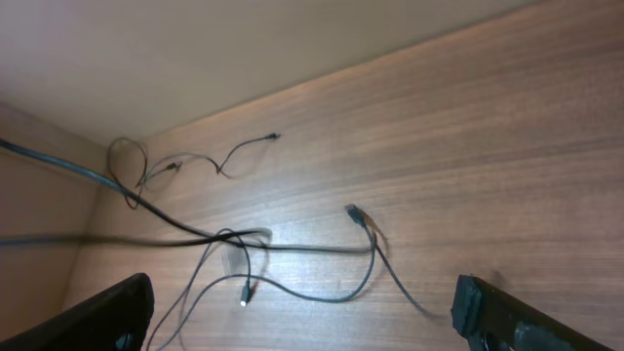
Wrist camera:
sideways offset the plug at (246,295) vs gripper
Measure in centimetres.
10.2 centimetres to the left, roughly.
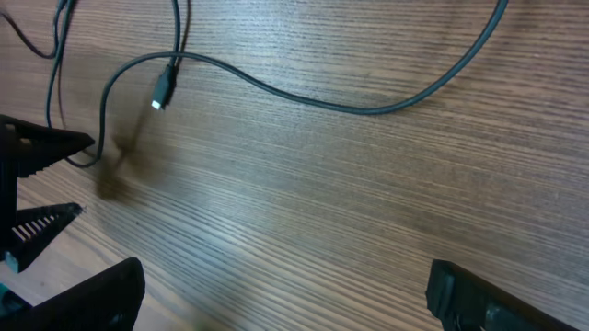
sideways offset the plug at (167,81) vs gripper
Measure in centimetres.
10.5 centimetres to the left, roughly.
